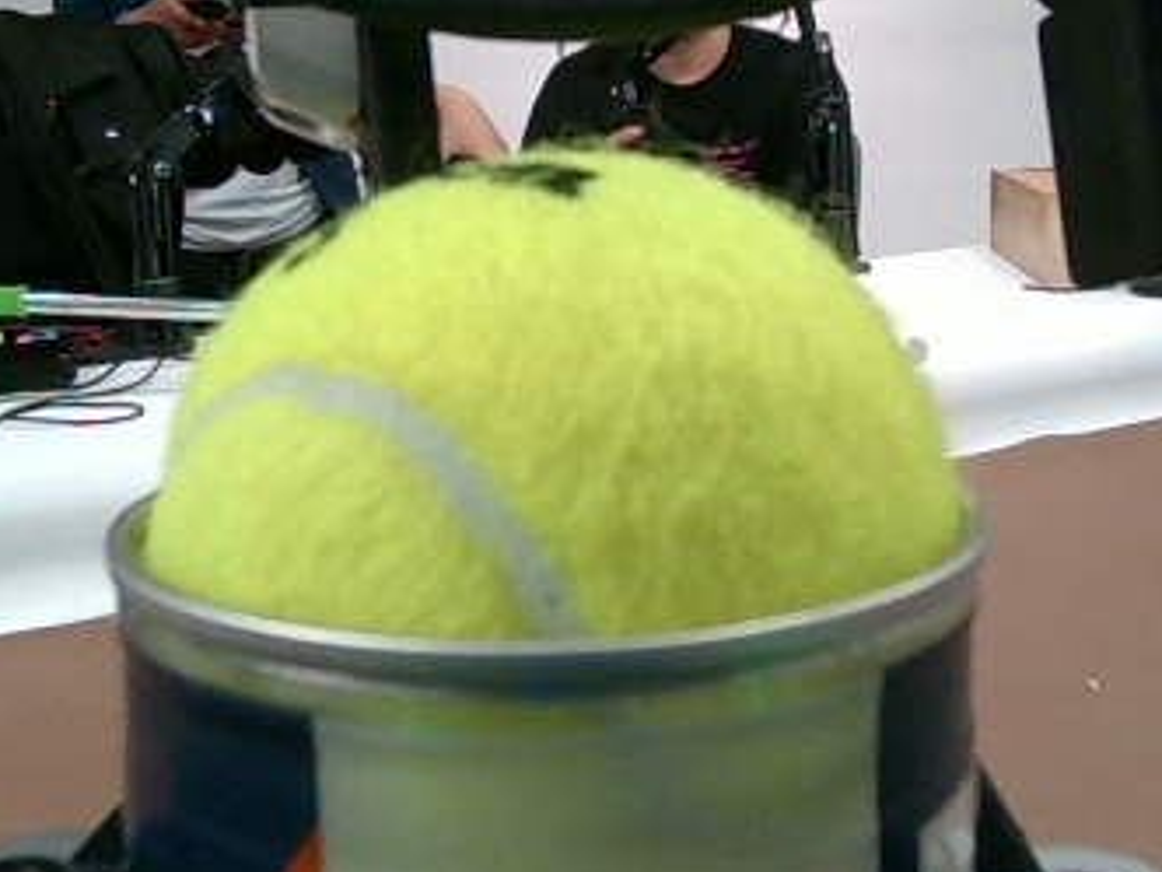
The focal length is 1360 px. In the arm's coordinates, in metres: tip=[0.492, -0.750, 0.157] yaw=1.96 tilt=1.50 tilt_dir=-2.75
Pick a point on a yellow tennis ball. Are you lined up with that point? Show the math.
Yellow tennis ball: pixel (561, 386)
Where the gripper would land if lowered vertically: (586, 804)
Gap right in the image ≈ 0.007 m
Gap up in the image ≈ -0.065 m (as if seen from straight overhead; perspective puts the point's pixel above the landing spot)
Image right, in the arm's axes = (cos(yaw), sin(yaw)) = (cos(1.96), sin(1.96)) = (-0.379, 0.925)
Image up, in the arm's axes = (-sin(yaw), cos(yaw)) = (-0.925, -0.379)
Move = gap right * image right + gap up * image up = 0.007 * (-0.379, 0.925) + (-0.065) * (-0.925, -0.379) = (0.057, 0.031) m
Target = tip + move = (0.492, -0.750) + (0.057, 0.031) = (0.549, -0.719) m
Distance to move = sqrt(0.057^2 + 0.031^2) = 0.065 m
Lined up (within 0.02 m)? 0.065 >= 0.02, so no
